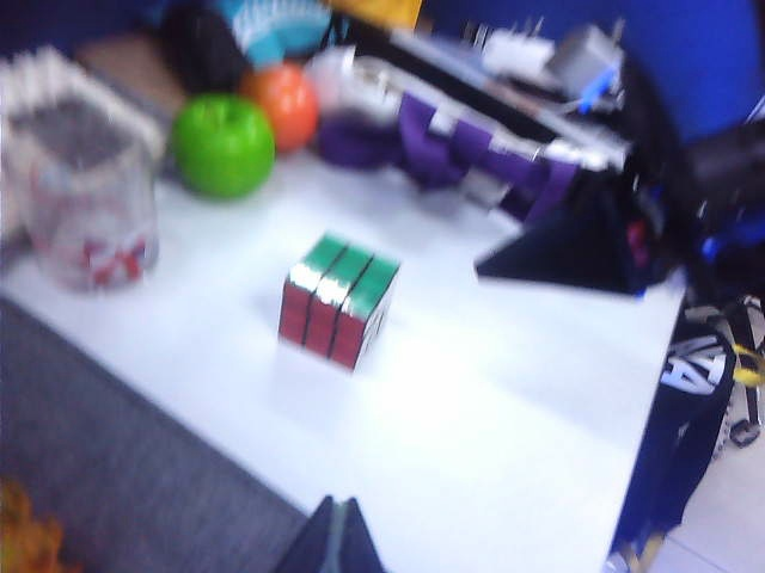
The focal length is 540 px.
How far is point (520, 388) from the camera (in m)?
0.376
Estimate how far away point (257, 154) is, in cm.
42.5
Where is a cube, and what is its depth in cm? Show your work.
Position in the image: (336, 297)
Endpoints: (312, 352), (358, 247)
Size in the image = √((358 - 312)² + (352 - 247)²) = 115 px
True size ≈ 7.5 cm
Distance = focal length · true size / size in the image = 540 · 7.5 / 115 = 35.2 cm
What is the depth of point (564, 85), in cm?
24.7
